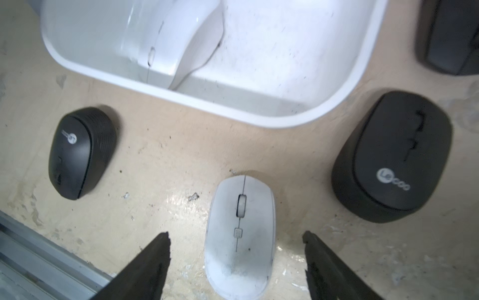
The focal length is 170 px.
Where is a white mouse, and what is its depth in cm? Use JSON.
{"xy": [242, 221], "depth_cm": 13.8}
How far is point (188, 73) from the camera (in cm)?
18.3
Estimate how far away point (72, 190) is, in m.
0.182
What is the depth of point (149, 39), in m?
0.162
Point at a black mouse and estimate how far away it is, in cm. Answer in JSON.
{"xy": [390, 163], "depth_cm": 11.9}
